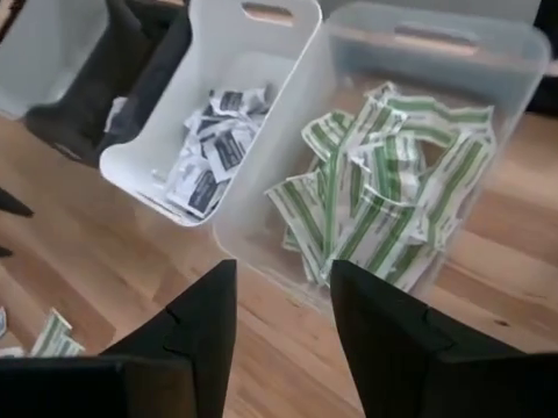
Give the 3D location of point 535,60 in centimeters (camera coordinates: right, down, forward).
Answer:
(14.5, -8.4, 22.2)

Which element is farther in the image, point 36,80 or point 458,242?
point 36,80

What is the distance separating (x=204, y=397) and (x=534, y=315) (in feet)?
0.819

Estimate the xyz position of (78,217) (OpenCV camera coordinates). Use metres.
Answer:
(-0.234, 0.010, 0.421)

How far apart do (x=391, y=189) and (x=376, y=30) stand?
0.115 m

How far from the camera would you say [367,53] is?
0.300 metres

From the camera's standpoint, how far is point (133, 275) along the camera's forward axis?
0.368 meters

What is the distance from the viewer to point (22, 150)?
50.1 centimetres

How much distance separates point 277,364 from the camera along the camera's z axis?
29.1cm

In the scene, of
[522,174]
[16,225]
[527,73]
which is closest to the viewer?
[527,73]

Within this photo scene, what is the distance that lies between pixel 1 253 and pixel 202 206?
0.691 ft

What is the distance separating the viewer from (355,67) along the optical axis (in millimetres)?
320

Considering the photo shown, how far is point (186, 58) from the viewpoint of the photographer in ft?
1.144

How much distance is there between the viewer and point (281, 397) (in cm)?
28.3

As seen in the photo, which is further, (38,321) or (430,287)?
(38,321)

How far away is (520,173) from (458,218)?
0.172 feet

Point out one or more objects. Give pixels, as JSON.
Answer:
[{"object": "clear bin", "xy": [421, 70]}]

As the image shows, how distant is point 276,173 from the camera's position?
0.967ft
